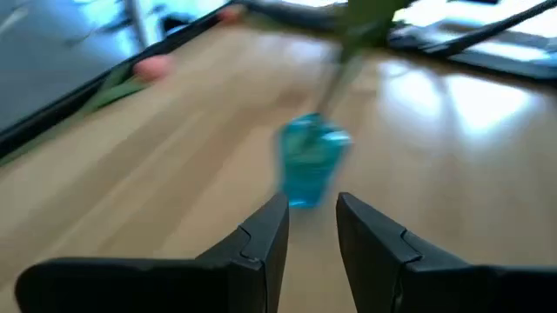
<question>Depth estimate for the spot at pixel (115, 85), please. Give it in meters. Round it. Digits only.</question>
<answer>0.45</answer>
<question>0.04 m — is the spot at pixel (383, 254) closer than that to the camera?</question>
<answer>No</answer>
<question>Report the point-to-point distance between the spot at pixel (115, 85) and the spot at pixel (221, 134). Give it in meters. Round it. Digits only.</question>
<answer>0.20</answer>
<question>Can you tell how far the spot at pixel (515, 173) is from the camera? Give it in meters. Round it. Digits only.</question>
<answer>0.40</answer>
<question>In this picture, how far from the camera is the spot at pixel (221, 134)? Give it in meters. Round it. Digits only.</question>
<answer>0.41</answer>
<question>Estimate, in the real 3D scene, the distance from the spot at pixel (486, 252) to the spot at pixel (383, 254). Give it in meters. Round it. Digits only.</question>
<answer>0.33</answer>
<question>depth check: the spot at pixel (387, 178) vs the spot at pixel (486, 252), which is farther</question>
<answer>spot at pixel (387, 178)</answer>
